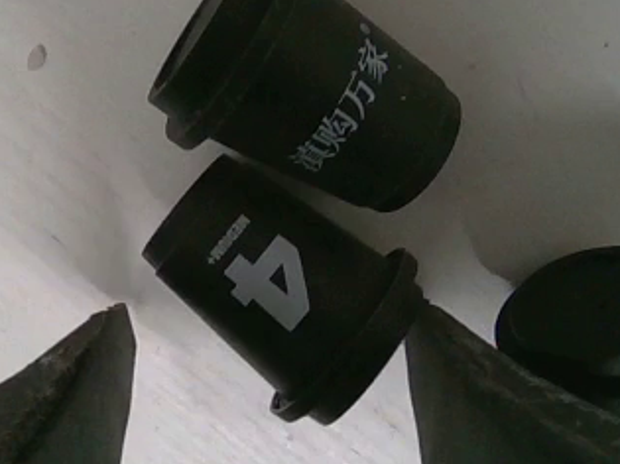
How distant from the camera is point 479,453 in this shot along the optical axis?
0.347ft

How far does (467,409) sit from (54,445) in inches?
2.20

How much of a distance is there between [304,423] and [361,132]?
0.254 ft

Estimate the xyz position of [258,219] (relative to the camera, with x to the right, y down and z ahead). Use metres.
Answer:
(-0.009, -0.002, 0.128)

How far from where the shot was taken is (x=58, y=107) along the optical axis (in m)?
0.141

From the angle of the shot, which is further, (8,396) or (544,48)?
(544,48)

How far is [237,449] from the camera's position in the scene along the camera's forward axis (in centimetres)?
17.0

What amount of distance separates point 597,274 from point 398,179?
0.152 ft

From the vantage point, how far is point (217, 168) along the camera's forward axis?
0.136 metres

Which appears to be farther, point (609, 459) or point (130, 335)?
point (130, 335)

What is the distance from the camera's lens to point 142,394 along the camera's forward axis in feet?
0.541

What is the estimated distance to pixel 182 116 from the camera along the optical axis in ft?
0.374

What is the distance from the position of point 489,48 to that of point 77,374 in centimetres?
8.9

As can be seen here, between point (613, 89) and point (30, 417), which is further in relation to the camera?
point (613, 89)

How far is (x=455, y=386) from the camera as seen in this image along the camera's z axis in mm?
117

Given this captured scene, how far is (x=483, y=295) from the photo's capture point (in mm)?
157

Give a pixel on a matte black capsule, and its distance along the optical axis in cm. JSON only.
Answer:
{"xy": [280, 295], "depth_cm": 12.5}

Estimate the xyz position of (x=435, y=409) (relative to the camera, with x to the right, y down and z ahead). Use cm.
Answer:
(2.0, 2.8, 12.7)
